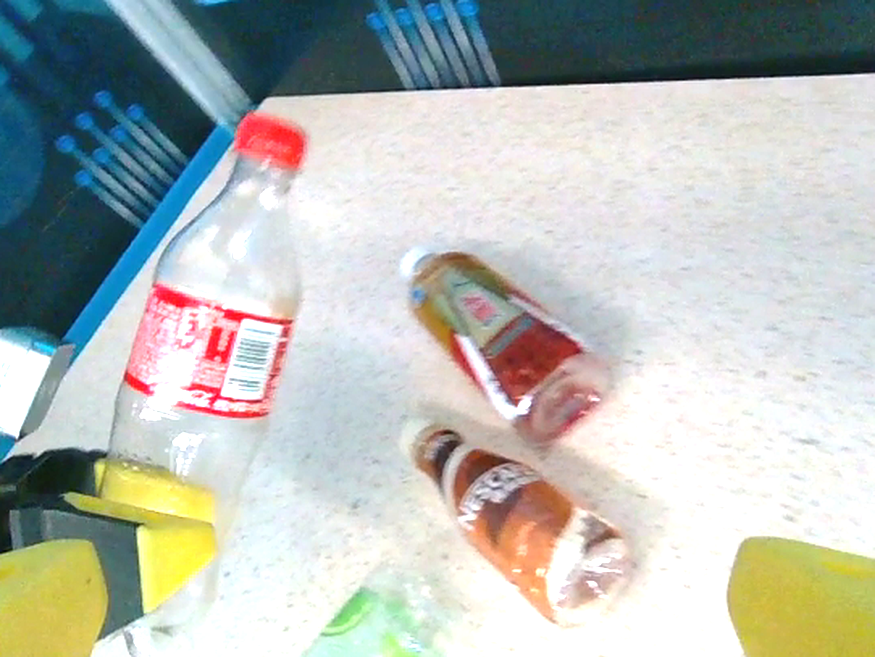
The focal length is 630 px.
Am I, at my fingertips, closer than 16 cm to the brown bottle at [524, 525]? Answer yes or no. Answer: no
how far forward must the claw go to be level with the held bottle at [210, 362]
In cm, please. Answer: It's 15.9 cm.
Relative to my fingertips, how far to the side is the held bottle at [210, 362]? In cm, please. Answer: My estimate is 8.2 cm to the left.
